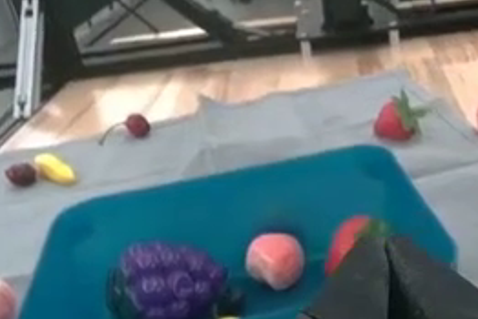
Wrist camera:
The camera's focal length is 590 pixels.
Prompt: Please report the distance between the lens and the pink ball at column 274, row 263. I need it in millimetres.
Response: 320 mm.

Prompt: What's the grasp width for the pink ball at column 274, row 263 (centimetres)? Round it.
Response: 3 cm.

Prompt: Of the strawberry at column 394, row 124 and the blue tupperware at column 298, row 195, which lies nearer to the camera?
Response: The blue tupperware.

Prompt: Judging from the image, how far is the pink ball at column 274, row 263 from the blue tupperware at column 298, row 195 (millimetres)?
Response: 47 mm.

